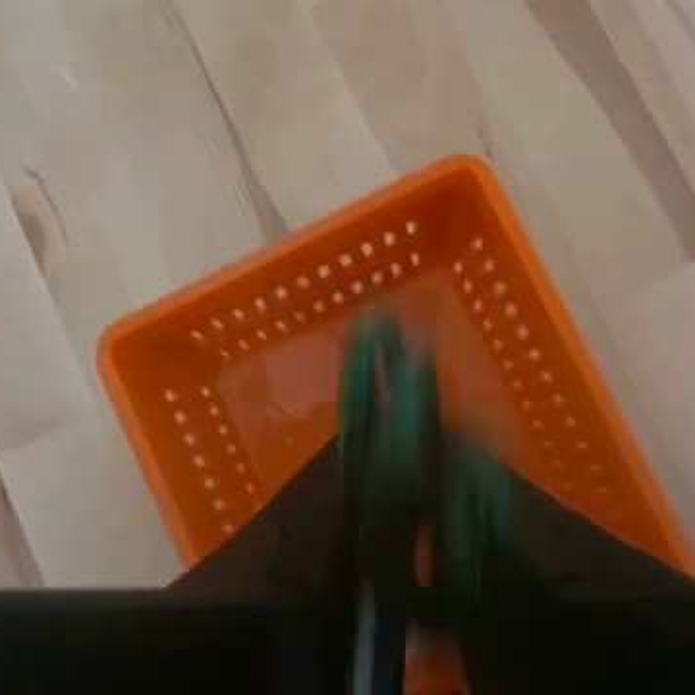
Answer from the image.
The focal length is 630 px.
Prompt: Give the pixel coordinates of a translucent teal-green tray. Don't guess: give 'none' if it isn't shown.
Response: none

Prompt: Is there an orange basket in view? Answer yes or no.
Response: yes

